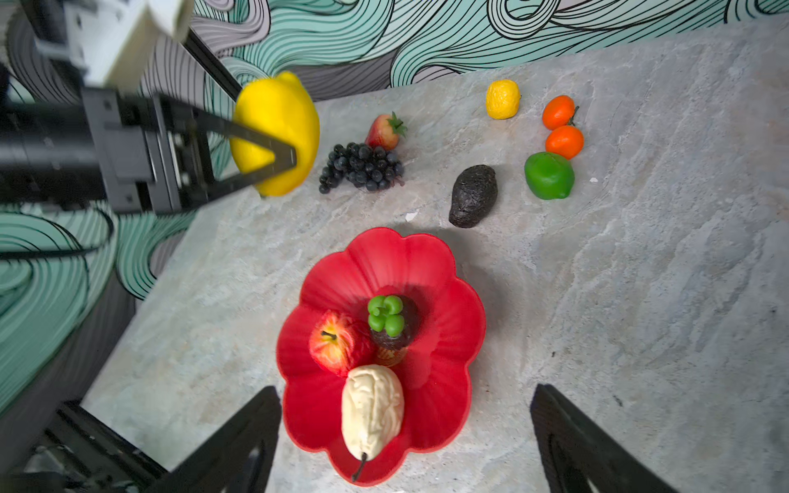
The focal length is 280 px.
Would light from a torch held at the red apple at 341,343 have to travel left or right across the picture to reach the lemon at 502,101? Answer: right
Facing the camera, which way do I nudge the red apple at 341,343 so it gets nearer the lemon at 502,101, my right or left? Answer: left
